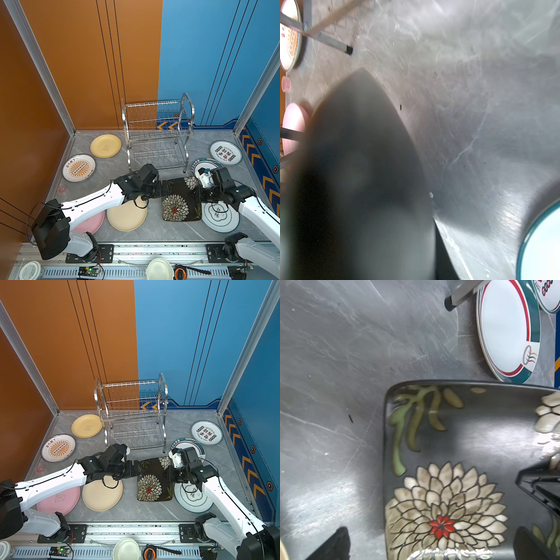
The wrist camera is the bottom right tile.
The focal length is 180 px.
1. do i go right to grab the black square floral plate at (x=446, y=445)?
yes
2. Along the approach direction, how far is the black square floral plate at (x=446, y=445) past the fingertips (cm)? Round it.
7 cm
